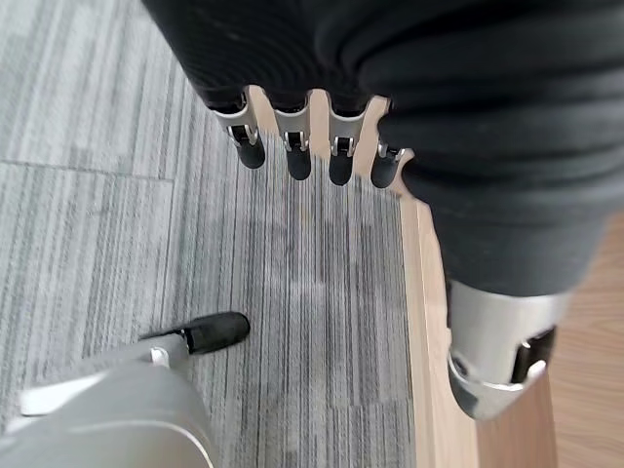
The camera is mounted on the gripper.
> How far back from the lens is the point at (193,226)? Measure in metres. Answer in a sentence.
From the lens, the point at (193,226) is about 0.589 metres away.
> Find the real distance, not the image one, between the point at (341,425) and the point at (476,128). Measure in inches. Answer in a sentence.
From the point at (341,425) to the point at (476,128) it is 26.7 inches.
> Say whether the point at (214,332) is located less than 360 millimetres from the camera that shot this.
No.
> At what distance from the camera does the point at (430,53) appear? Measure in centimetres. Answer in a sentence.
From the viewpoint of this photo, the point at (430,53) is 4.6 centimetres away.
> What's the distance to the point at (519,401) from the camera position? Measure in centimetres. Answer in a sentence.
The distance from the camera to the point at (519,401) is 66.1 centimetres.
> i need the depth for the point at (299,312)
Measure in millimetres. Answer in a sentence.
The distance between the lens and the point at (299,312) is 627 millimetres.
